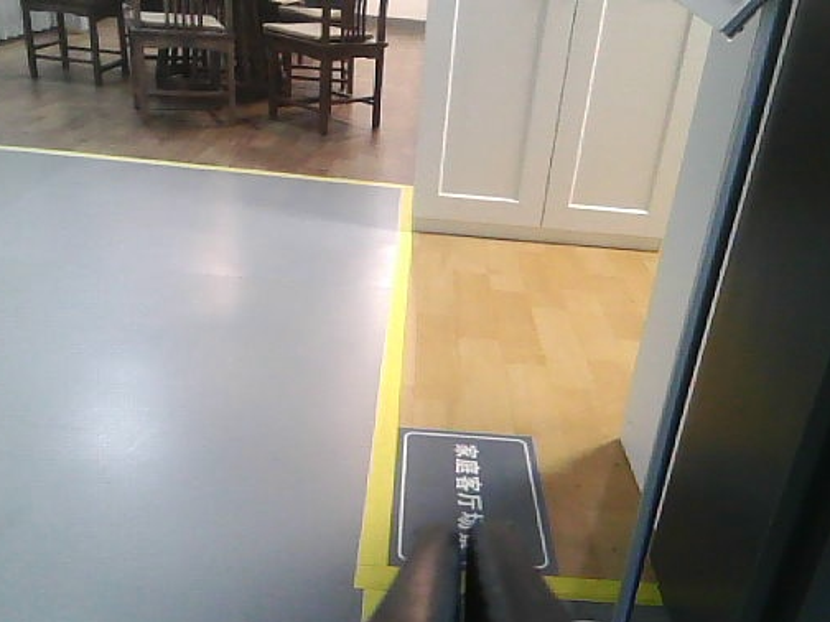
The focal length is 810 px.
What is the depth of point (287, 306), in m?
2.339
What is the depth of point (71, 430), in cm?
173.0
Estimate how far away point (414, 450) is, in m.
1.763
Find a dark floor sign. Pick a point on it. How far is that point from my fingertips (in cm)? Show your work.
Where the fingertips would meet: at (463, 562), depth ≈ 12.0 cm
Dark floor sign: at (463, 481), depth ≈ 167.7 cm
Forward = object depth − fingertip depth = 167.7 − 12.0 = 155.7 cm
Right of the fingertips ≈ 0.4 cm
Down from the fingertips ≈ 22.1 cm
Distance = √(forward² + right² + down²) = √(155.7² + 0.4² + 22.1²) = 157.3 cm
